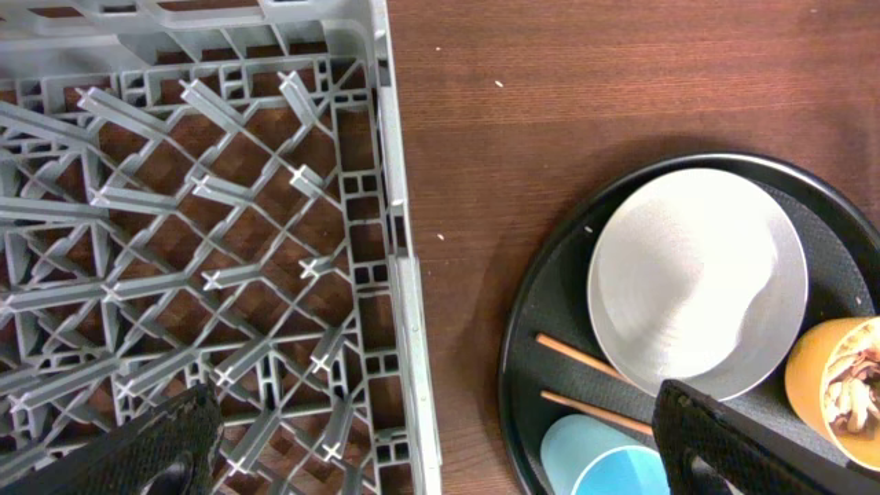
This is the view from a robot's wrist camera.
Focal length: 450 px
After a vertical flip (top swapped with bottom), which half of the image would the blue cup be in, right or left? right
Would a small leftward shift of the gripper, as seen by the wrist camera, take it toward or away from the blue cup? away from
